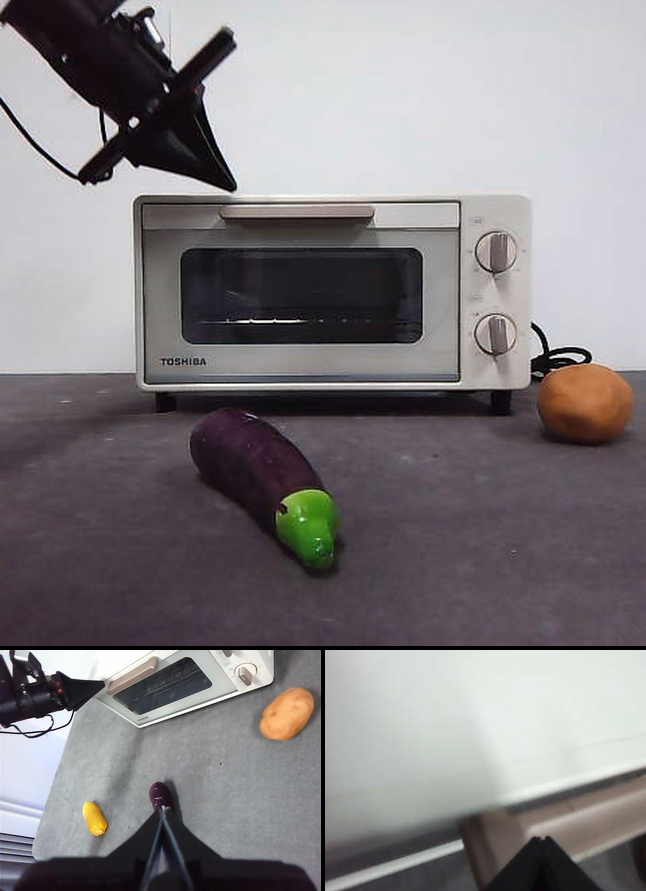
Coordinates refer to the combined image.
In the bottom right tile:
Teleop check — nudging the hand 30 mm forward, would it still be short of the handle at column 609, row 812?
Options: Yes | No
Yes
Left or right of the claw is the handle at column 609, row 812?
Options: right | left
right
